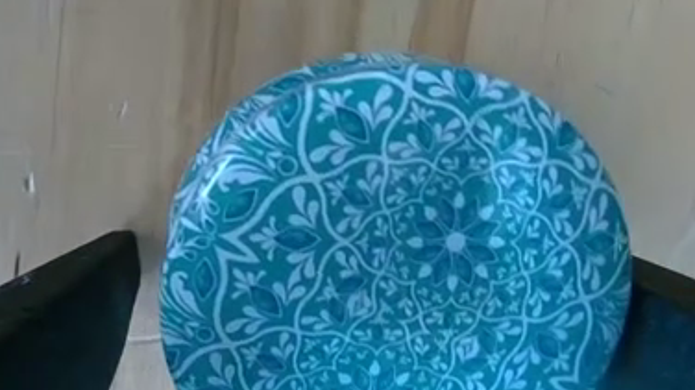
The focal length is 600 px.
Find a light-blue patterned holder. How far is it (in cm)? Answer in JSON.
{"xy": [398, 274], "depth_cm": 7.9}
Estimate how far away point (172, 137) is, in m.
0.102
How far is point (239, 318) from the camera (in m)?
0.078
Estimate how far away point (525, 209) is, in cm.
7.8
